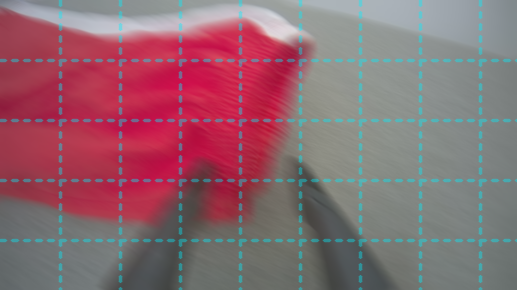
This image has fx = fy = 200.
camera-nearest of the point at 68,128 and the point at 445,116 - The point at 68,128.
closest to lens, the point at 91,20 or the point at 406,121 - The point at 406,121.
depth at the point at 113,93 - 120 millimeters.
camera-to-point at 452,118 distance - 160 millimeters.
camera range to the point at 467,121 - 160 millimeters.
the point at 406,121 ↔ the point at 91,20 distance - 290 millimeters.
